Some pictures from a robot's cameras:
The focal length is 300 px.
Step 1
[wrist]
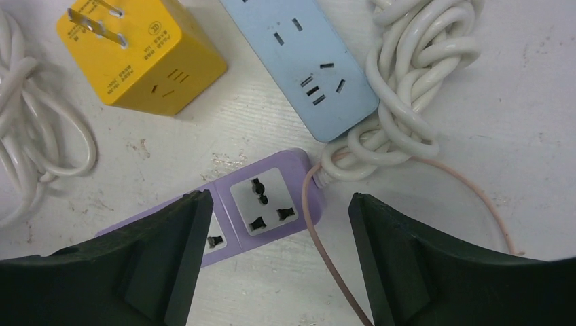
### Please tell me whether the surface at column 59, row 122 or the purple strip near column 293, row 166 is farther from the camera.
The surface at column 59, row 122

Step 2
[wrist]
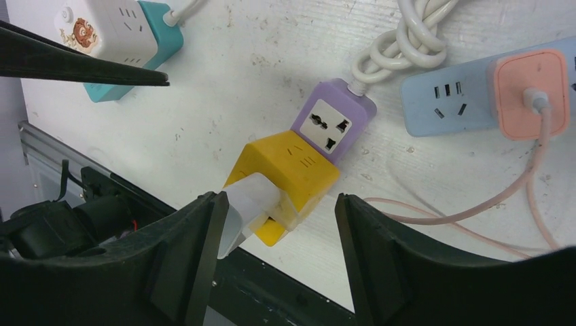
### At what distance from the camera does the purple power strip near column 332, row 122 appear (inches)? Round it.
9 in

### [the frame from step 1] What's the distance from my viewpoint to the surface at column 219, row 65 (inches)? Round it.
8 in

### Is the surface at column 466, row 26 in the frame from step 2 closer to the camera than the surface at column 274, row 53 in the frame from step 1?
No

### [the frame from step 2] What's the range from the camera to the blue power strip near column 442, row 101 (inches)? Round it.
8 in

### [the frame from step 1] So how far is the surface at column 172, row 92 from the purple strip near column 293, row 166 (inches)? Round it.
4 in

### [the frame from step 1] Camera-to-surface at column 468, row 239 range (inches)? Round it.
7 in

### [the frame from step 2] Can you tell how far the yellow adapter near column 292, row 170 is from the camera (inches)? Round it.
8 in

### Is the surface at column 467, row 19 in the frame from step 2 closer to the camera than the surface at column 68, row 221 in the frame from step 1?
Yes

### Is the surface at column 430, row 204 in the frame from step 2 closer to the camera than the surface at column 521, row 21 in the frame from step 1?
No

